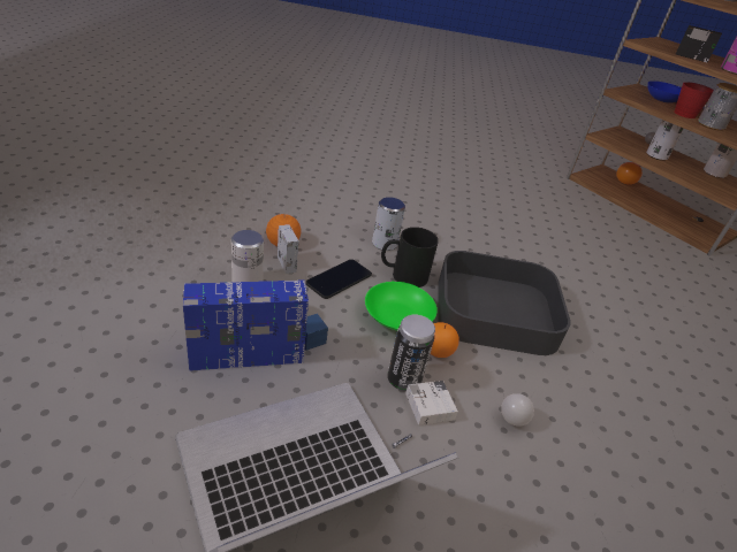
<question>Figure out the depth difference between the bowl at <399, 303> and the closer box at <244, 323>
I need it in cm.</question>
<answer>Roughly 26.7 centimetres farther from the camera.</answer>
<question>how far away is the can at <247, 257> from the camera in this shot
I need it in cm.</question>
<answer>About 109.3 centimetres from the camera.</answer>
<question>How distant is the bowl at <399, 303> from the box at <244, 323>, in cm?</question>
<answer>Close to 38.8 centimetres.</answer>
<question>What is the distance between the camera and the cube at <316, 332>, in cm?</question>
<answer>Approximately 102.5 centimetres.</answer>
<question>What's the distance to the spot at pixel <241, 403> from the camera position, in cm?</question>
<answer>92.4 centimetres, roughly.</answer>
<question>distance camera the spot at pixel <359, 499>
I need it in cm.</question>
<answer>It's 81.4 centimetres away.</answer>
